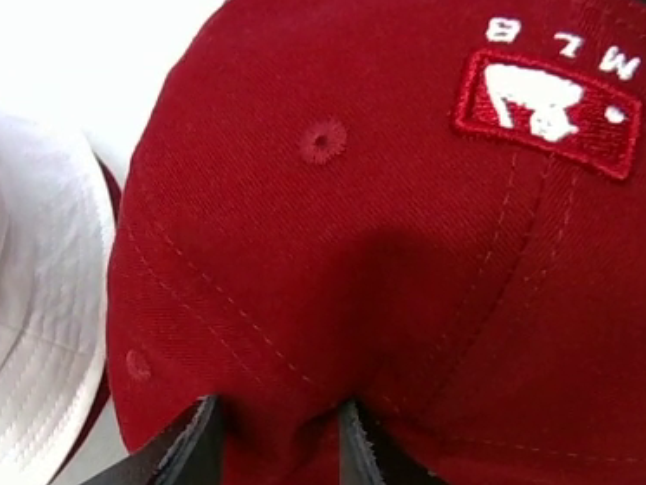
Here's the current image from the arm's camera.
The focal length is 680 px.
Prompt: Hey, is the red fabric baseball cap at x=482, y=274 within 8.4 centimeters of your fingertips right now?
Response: Yes

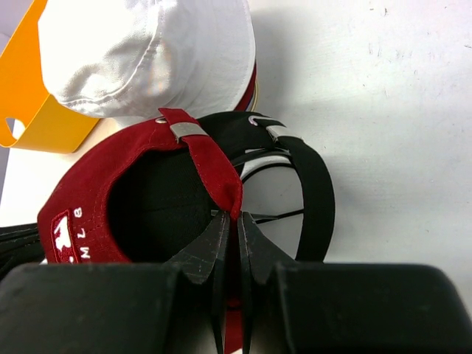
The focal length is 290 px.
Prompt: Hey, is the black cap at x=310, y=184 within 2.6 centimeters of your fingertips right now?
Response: No

